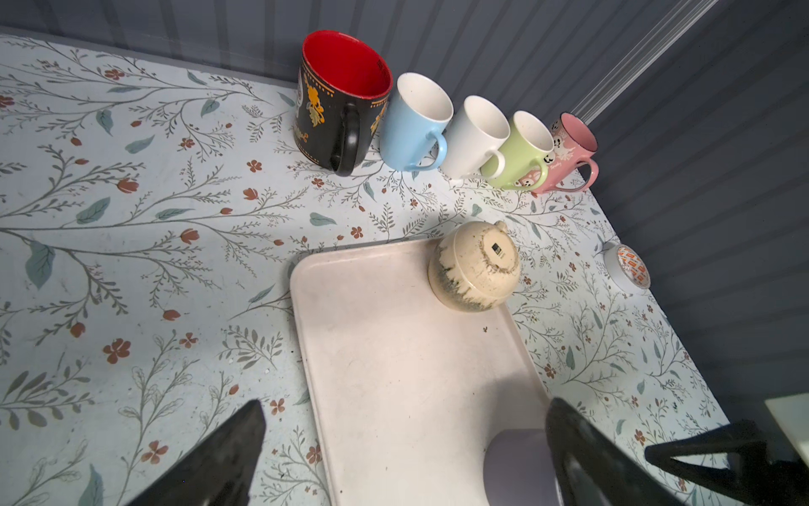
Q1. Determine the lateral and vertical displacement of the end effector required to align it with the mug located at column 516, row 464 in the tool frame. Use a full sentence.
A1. The in-plane displacement from the gripper axis to the mug located at column 516, row 464 amounts to 4.0 inches to the right and 7.5 inches down.

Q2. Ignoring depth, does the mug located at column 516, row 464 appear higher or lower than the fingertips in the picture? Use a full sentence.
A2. The mug located at column 516, row 464 is lower in the picture.

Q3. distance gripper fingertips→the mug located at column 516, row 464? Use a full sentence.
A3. From the end effector fingertips to the mug located at column 516, row 464 it is 9.1 inches.

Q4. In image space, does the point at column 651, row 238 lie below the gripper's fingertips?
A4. No.

